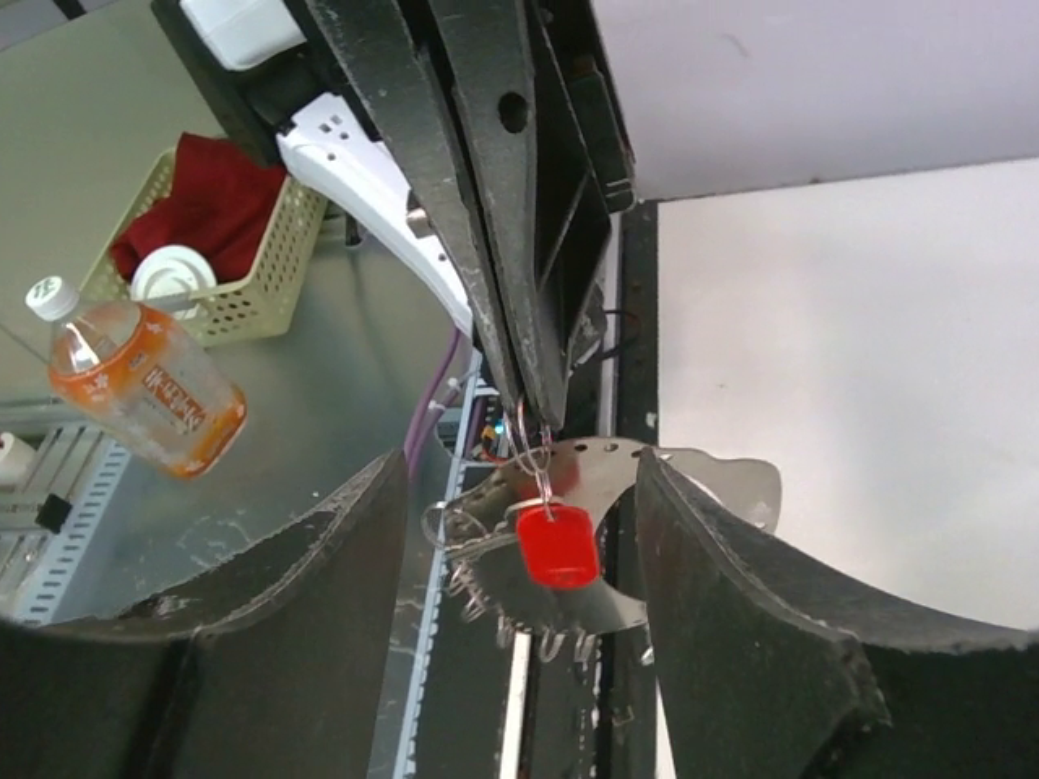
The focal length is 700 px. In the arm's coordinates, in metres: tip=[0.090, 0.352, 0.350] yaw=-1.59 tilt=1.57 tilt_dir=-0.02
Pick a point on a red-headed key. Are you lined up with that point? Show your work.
Red-headed key: pixel (557, 539)
Spot straight below the gripper: (661, 771)
Error right in the picture ≈ -0.003 m
Error up in the picture ≈ 0.011 m
Picture right, in the arm's axes = (cos(yaw), sin(yaw)) = (cos(-1.59), sin(-1.59)) = (-0.019, -1.000)
Picture up, in the arm's axes = (-sin(yaw), cos(yaw)) = (1.000, -0.019)
Move = error right · picture right + error up · picture up = -0.003 · (-0.019, -1.000) + 0.011 · (1.000, -0.019) = (0.011, 0.003) m
Goal = tip + move = (0.090, 0.352) + (0.011, 0.003) = (0.101, 0.355) m
Distance to move = √(0.011² + 0.003²) = 0.011 m
Lined up (within 0.02 m)? 0.011 < 0.02, so yes
